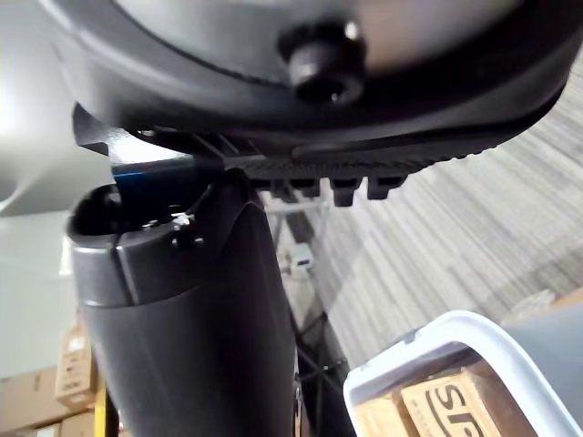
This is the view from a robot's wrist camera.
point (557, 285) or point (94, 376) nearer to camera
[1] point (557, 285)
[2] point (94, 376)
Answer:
[1] point (557, 285)
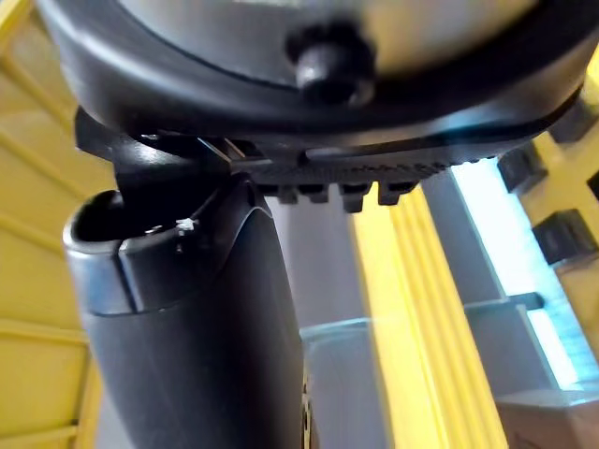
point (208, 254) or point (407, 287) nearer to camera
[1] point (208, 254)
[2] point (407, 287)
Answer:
[1] point (208, 254)
